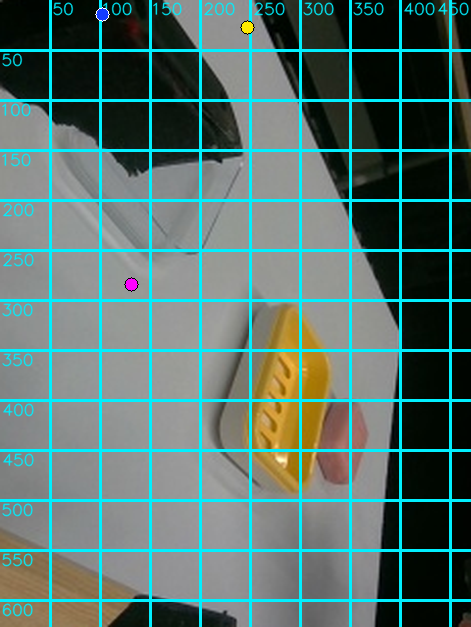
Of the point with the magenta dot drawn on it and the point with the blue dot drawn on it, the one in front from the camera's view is the point with the blue dot drawn on it.
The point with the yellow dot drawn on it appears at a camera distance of 17.2 inches.
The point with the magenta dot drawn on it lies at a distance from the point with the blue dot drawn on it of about 8.1 inches.
